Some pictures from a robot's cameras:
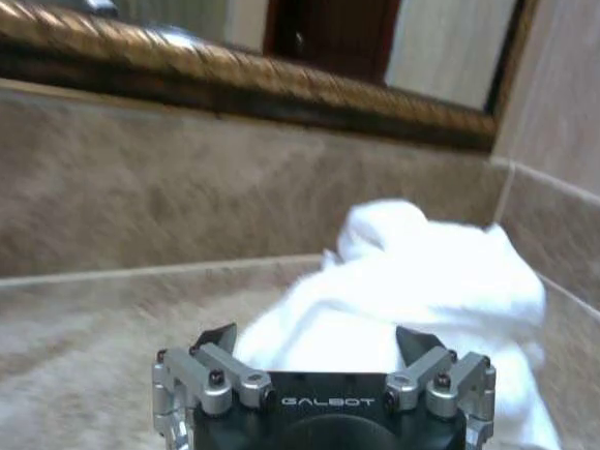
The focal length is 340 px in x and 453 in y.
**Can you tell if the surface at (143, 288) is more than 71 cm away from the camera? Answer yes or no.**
no

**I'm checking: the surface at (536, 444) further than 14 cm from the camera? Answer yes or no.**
yes

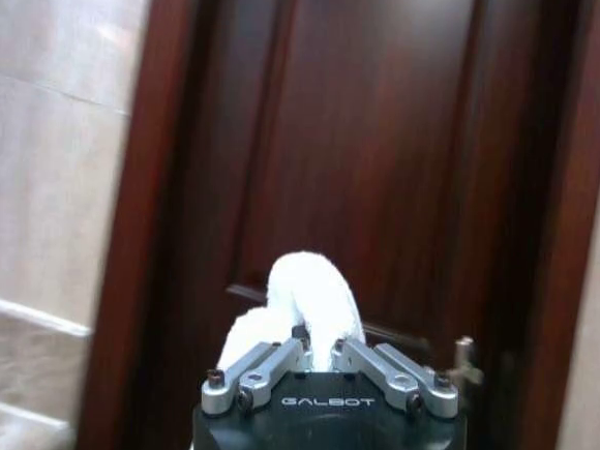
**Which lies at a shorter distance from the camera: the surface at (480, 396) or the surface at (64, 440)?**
the surface at (64, 440)

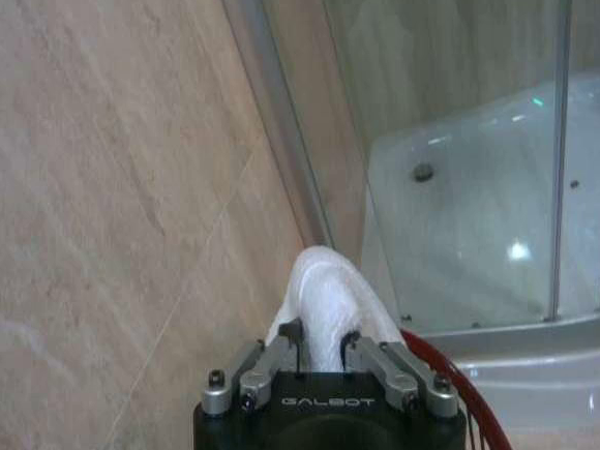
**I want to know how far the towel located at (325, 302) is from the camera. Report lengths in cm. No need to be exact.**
approx. 20 cm

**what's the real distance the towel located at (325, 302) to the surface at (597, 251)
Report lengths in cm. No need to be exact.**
approx. 58 cm

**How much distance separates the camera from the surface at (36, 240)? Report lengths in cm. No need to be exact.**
approx. 20 cm

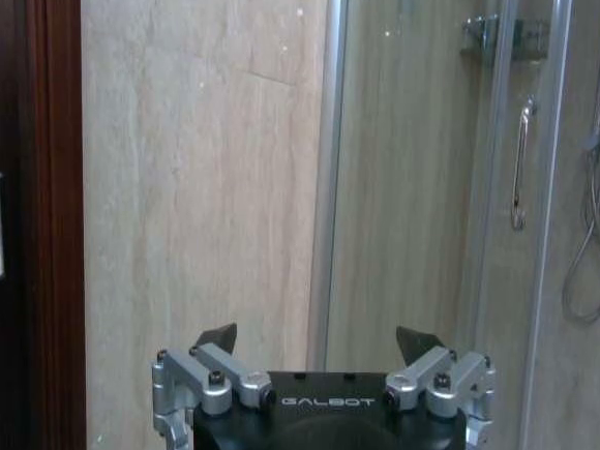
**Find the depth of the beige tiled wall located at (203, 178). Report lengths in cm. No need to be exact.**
approx. 66 cm

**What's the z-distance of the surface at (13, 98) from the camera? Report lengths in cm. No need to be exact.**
approx. 55 cm

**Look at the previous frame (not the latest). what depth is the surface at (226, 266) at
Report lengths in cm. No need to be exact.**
approx. 37 cm

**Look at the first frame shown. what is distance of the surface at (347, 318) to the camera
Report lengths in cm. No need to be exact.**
approx. 21 cm

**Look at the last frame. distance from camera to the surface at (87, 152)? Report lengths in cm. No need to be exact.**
approx. 54 cm

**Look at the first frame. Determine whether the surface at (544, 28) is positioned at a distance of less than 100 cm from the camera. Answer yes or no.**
yes

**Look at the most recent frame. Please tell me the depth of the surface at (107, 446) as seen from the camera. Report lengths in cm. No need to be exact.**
approx. 60 cm

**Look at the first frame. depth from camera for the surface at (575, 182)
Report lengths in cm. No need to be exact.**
approx. 51 cm

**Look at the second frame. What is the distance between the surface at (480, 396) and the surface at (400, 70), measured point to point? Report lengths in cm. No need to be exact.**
approx. 53 cm

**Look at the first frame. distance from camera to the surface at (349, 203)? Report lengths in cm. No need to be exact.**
approx. 41 cm

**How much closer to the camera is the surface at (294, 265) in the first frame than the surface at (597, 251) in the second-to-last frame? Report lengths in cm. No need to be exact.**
16 cm

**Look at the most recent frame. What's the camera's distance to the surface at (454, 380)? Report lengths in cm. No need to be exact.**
approx. 13 cm

